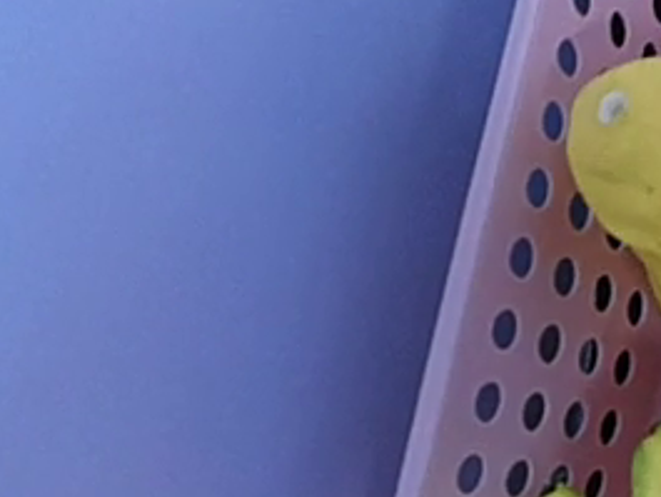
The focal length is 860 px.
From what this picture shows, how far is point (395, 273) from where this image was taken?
0.222 metres

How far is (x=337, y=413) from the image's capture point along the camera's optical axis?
0.672 ft

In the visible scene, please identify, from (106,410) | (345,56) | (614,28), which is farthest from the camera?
(345,56)

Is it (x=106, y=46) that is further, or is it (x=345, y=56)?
(x=345, y=56)

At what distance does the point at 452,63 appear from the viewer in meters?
0.242

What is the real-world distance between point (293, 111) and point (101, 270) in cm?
6.3

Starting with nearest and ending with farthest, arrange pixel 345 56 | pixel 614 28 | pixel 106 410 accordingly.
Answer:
pixel 106 410
pixel 614 28
pixel 345 56

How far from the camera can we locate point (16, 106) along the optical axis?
155 mm

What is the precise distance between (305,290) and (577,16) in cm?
8.8

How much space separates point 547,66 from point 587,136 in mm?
23

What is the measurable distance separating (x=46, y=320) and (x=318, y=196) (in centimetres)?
7.6

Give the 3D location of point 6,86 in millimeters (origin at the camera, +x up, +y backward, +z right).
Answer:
(31, -153, -62)

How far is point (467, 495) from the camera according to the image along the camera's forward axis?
6.51 inches

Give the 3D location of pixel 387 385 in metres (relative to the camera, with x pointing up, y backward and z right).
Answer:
(-0.035, -0.217, 0.014)

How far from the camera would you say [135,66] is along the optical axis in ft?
0.570

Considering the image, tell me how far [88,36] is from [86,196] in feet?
0.106

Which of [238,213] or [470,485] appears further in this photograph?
[238,213]

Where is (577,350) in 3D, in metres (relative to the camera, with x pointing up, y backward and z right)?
(-0.023, -0.183, 0.055)

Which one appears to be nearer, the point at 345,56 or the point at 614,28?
the point at 614,28

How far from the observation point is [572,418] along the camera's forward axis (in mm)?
188

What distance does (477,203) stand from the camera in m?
0.165

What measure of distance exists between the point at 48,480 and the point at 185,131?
3.03 inches

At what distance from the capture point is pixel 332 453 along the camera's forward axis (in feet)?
0.663
